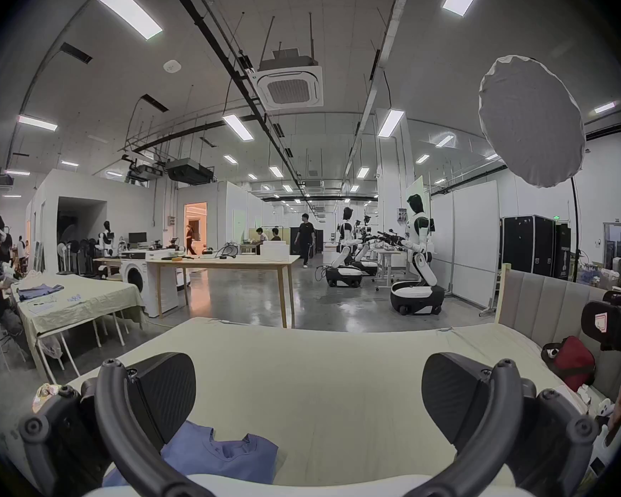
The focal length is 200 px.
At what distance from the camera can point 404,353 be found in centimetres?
76.8

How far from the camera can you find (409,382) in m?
0.56

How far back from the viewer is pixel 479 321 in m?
1.77

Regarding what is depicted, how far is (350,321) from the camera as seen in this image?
90.40 inches

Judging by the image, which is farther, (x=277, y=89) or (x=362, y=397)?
(x=277, y=89)

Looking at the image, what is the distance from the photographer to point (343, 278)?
384.0 centimetres

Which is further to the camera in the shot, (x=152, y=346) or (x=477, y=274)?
(x=477, y=274)

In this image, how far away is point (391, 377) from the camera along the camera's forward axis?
61.2 cm

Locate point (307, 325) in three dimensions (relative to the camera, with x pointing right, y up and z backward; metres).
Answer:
(-0.034, -0.878, -2.194)

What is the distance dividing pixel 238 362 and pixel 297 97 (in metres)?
3.55

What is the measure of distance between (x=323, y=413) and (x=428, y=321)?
2.13 meters

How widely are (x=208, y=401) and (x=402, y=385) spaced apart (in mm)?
658

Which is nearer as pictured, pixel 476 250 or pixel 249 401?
pixel 249 401

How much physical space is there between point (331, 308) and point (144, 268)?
2.66 metres

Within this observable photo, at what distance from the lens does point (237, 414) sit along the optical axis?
0.43m

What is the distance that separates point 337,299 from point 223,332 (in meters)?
2.41

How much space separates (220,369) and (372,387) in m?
0.58

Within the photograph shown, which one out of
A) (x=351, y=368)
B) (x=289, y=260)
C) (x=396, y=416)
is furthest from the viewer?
(x=289, y=260)

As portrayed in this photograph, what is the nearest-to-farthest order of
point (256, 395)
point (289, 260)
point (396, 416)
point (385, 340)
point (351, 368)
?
point (396, 416) → point (256, 395) → point (351, 368) → point (385, 340) → point (289, 260)

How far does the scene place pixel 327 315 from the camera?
2.53 m

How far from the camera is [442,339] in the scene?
2.744ft

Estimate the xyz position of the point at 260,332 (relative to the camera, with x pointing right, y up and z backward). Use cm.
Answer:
(-27.5, -46.2, -103.7)

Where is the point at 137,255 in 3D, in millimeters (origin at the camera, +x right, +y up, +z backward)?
(-2397, -72, -2128)
